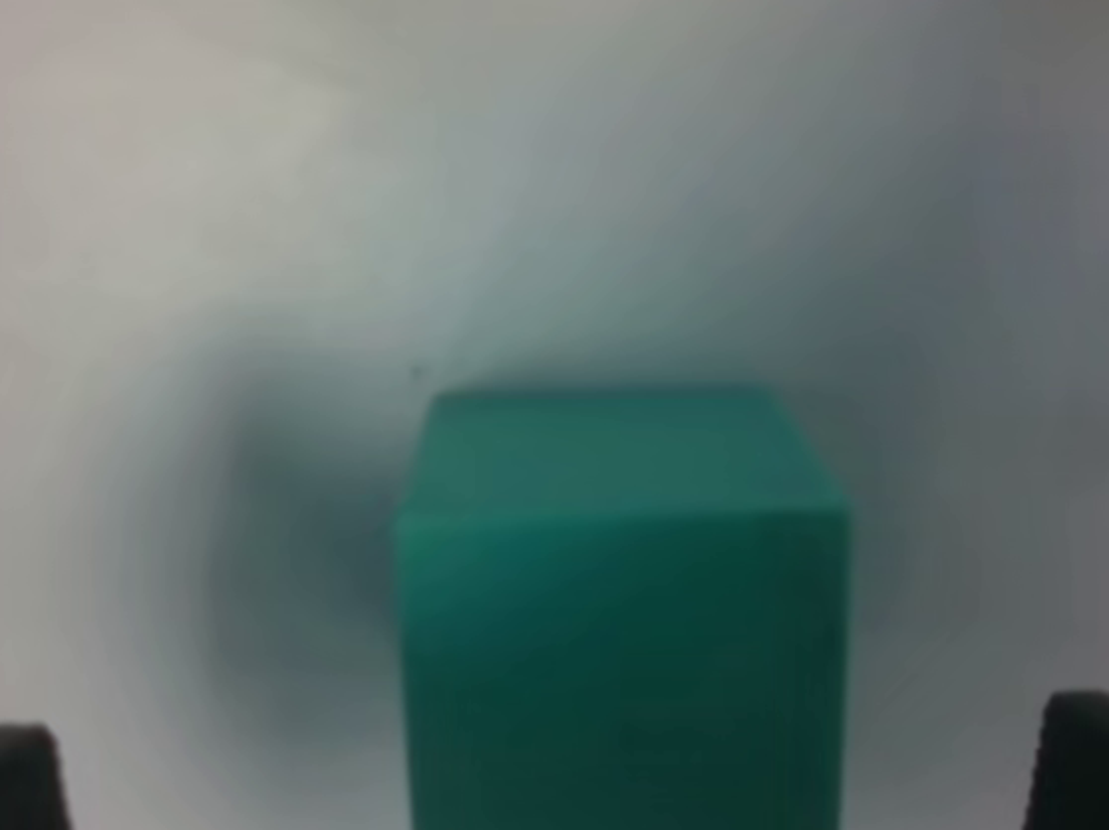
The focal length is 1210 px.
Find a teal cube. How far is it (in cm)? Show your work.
Location: (623, 644)
Opposite edges: (400, 645), (846, 640)
Apparent size = sqrt((846 - 400)^2 + (645 - 640)^2) = 446 px
Actual size ≈ 3.8 cm
Depth = focal length * actual size / apparent size = 1210 * 3.8 / 446 = 10.3 cm
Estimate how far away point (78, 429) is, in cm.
13.5
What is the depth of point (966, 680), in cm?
14.3
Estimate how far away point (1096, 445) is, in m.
0.14
